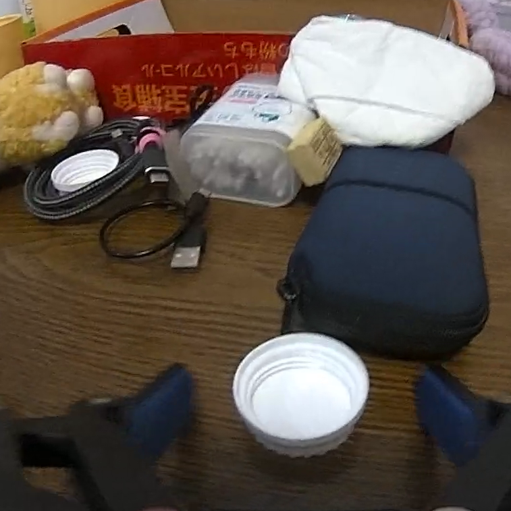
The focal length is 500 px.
(1) In camera depth, does carrying the navy pouch at (x=387, y=275) to the box at (x=162, y=77) take it farther from the lens or closer to the lens?
Solution: farther
(2) In which horizontal direction must the navy pouch at (x=387, y=275) be translated to be centred in the frame?
Solution: left
(3) To put the box at (x=162, y=77) where the navy pouch at (x=387, y=275) is, should it go right or left in the photo?
Solution: right
(4) With the gripper camera view in mind, would the navy pouch at (x=387, y=275) be narrower than 4.1 cm?
Solution: no
(5) When the box at (x=162, y=77) is moved to the navy pouch at (x=387, y=275), is the motion up or down in the image?
Solution: down
